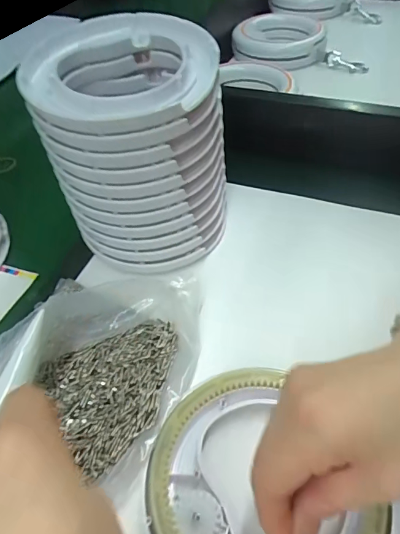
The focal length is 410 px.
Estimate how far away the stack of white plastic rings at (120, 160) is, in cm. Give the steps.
Edges: (127, 13), (128, 272)
Physical size ≈ 20.8 cm
Size in the image = √((128 − 127)² + (272 − 13)²) = 259 px
Distance from the camera = focal length × physical size / size in the image = 410 × 20.8 / 259 = 32.9 cm
